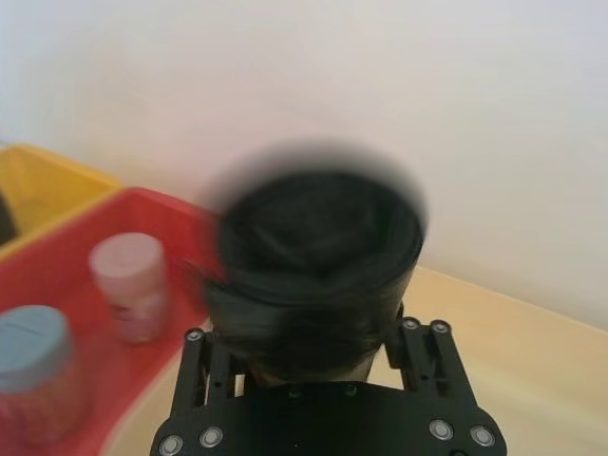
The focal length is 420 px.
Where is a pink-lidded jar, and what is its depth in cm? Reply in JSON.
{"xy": [129, 261], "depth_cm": 30.9}
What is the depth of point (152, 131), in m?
0.460
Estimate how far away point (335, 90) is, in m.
0.337
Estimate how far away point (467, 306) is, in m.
0.339
